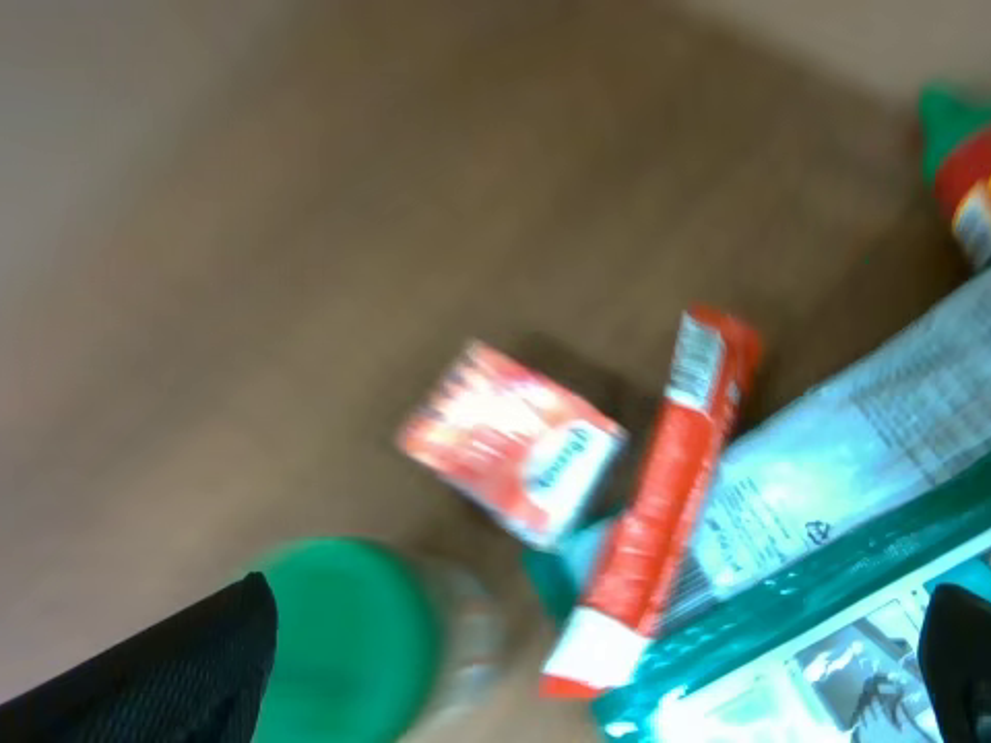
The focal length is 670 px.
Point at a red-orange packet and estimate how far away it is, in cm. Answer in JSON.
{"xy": [612, 626], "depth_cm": 20.3}
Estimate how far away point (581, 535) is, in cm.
26.2
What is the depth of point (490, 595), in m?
0.279
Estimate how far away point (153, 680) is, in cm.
7.0
